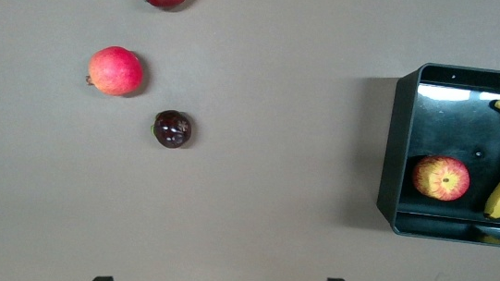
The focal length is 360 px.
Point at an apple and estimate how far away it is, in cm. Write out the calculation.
Position in the image: (440, 178)
Edge pixels: (441, 155), (441, 200)
Size in the image = 200 − 155 = 45 px
Actual size ≈ 6.7 cm
Distance = focal length × actual size ÷ size in the image = 360 × 6.7 ÷ 45 = 53.6 cm
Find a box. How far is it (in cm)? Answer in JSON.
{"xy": [391, 166], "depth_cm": 55.1}
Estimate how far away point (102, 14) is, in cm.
59.0
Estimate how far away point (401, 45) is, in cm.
57.1
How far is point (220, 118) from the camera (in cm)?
60.3
